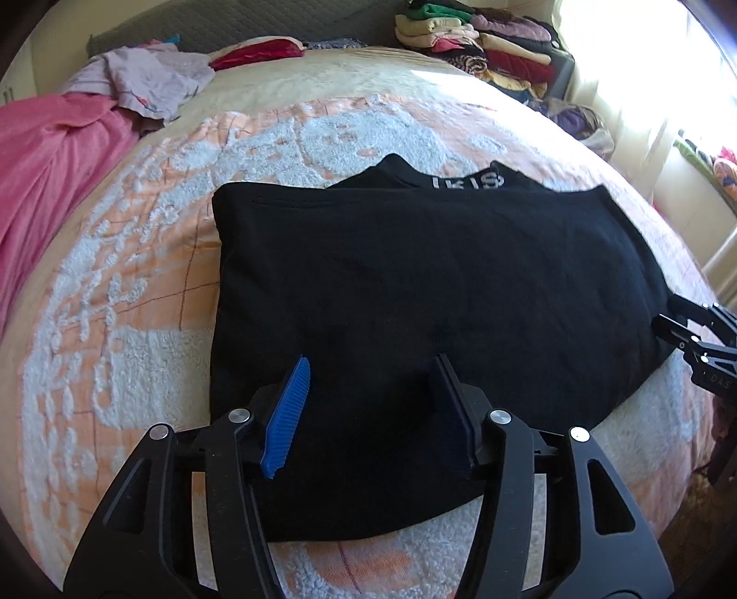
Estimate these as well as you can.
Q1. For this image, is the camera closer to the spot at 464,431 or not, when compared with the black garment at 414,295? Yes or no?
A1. yes

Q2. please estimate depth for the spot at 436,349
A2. 13.2 cm

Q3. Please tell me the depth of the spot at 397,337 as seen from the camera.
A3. 13.5 cm

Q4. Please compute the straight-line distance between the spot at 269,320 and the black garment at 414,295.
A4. 7.7 cm

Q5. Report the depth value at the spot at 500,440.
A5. 6.6 cm

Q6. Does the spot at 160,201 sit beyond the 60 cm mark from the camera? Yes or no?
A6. no

